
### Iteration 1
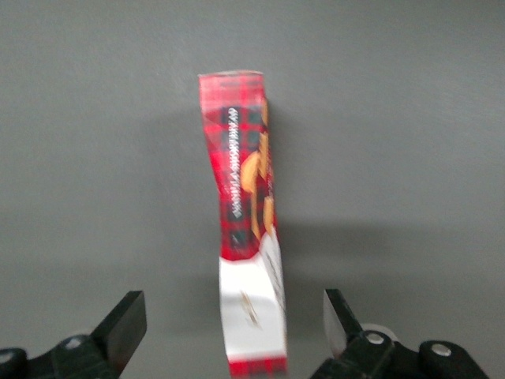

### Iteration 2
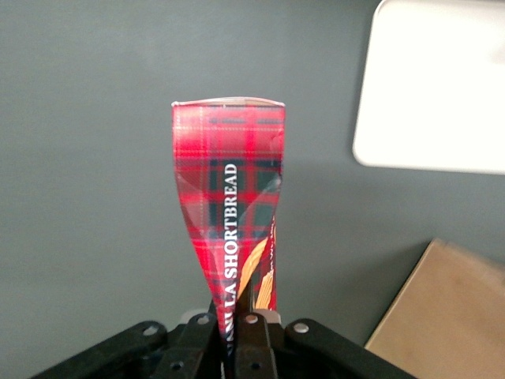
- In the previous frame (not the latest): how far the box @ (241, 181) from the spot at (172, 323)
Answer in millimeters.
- 197 mm
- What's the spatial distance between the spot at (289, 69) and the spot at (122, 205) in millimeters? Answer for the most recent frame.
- 375 mm
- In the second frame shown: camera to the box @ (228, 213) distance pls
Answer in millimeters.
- 111 mm
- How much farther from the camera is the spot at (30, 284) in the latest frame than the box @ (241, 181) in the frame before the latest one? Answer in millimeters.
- 404 mm
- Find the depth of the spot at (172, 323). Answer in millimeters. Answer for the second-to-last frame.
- 310 mm
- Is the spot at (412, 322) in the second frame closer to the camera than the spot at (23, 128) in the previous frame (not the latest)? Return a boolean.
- False
